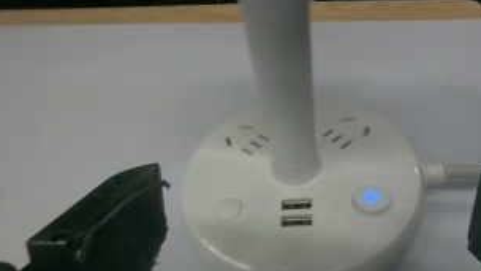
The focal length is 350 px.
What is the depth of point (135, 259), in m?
0.077
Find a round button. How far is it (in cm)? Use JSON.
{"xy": [371, 195], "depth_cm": 15.2}
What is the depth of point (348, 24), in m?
0.333
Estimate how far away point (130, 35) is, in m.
0.371
